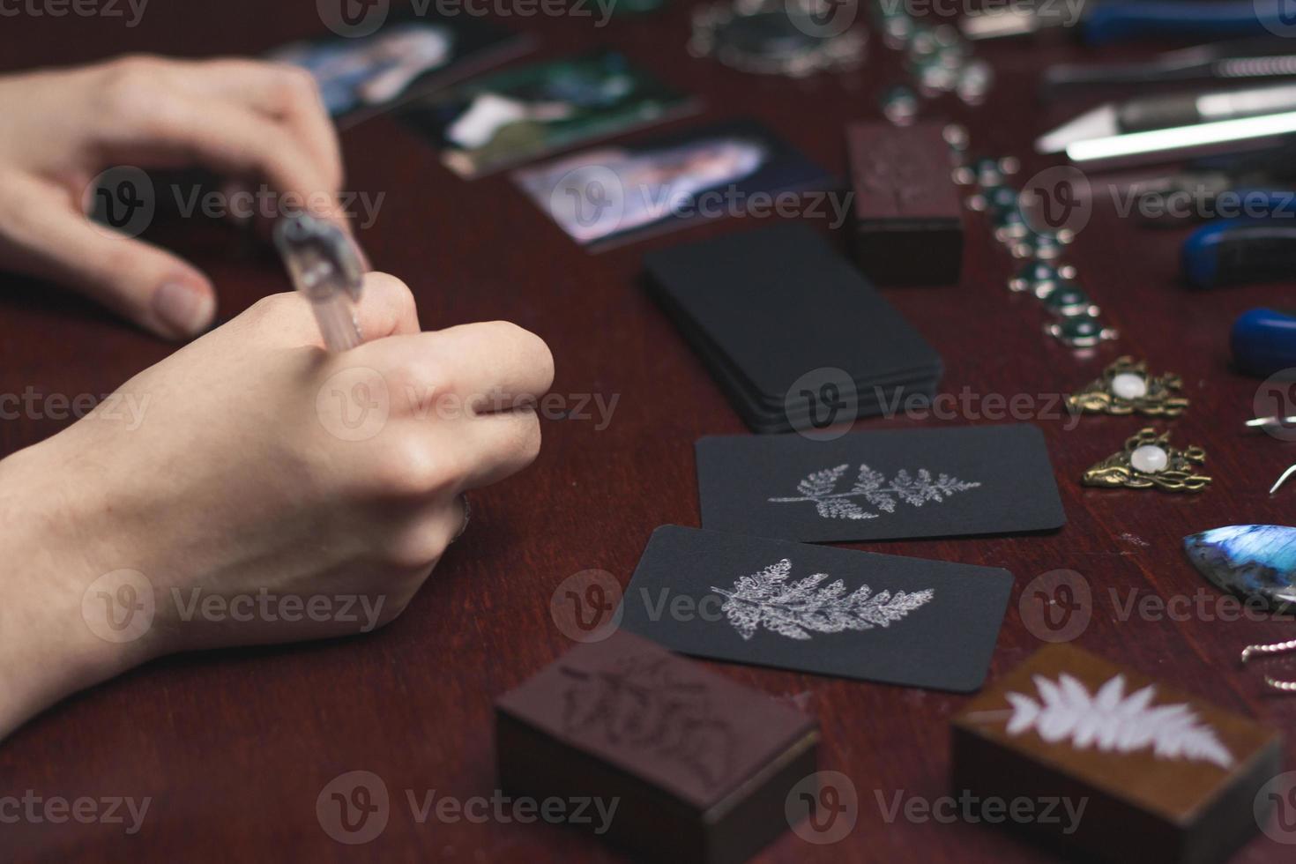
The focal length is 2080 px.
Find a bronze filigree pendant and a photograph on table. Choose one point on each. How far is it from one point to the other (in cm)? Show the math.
Bronze filigree pendant: pixel (1150, 465), depth ≈ 53.1 cm
Photograph on table: pixel (669, 182), depth ≈ 68.2 cm
Offset in the image plane ≈ 15.1 cm
Depth offset = 68.2 − 53.1 = 15.1 cm
Distance = √(offset in the image plane² + depth offset²) = √(15.1² + 15.1²) = 21.4 cm
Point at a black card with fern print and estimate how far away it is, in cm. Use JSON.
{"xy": [819, 607], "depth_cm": 49.0}
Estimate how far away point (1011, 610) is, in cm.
48.8
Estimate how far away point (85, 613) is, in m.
0.482
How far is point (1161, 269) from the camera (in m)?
0.619
